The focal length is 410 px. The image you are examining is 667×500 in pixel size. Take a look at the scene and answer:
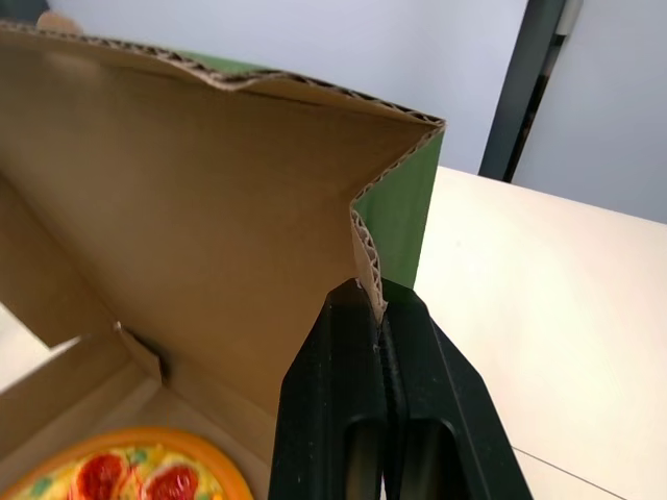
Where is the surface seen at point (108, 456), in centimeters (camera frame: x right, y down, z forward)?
(-13.7, 12.5, 24.6)

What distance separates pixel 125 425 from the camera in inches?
11.27

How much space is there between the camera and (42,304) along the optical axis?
0.25 m

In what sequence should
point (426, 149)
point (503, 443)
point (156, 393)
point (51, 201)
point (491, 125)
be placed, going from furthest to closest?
1. point (491, 125)
2. point (156, 393)
3. point (51, 201)
4. point (426, 149)
5. point (503, 443)

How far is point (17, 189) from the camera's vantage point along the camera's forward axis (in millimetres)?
234

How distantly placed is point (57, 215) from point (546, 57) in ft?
2.46

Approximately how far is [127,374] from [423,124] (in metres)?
0.31

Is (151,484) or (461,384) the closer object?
(461,384)

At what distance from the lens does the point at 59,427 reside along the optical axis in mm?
279

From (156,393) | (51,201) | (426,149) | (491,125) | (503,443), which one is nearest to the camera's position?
(503,443)

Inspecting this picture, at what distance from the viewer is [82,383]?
28.9 cm

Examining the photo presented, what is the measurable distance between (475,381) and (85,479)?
262 millimetres

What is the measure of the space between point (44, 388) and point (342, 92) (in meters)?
0.30

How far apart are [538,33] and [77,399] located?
762 millimetres

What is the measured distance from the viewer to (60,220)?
0.758 ft

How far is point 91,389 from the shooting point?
11.59 inches

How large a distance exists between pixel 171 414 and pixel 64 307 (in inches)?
4.05

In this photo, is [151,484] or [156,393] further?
[156,393]

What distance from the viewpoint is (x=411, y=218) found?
0.10 m

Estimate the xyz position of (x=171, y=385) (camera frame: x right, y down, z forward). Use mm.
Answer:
(-122, 100, 302)

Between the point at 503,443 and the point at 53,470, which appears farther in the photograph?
the point at 53,470

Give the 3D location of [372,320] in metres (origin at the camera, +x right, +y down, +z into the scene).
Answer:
(0.007, 0.012, 0.071)

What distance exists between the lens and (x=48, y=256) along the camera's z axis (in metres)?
0.25
